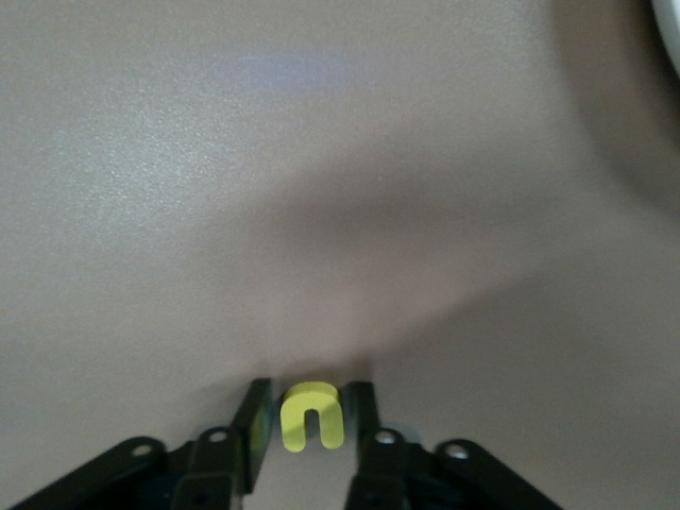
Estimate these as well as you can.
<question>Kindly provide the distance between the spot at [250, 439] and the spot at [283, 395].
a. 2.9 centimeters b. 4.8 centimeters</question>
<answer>a</answer>
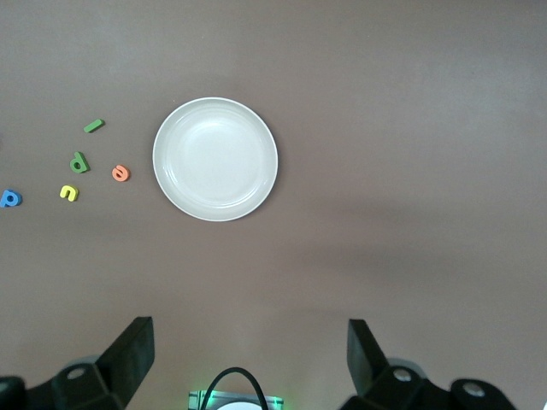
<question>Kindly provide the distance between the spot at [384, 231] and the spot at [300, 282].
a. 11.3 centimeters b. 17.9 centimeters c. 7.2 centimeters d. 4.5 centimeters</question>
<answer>b</answer>
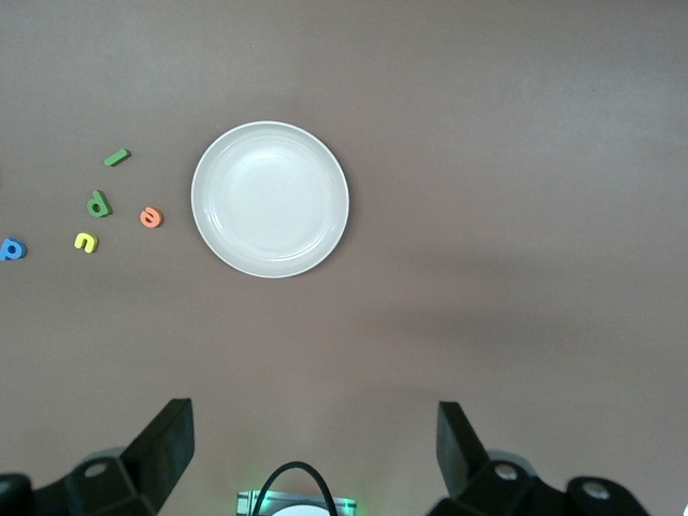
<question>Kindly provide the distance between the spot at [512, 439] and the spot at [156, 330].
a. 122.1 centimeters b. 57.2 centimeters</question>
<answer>b</answer>
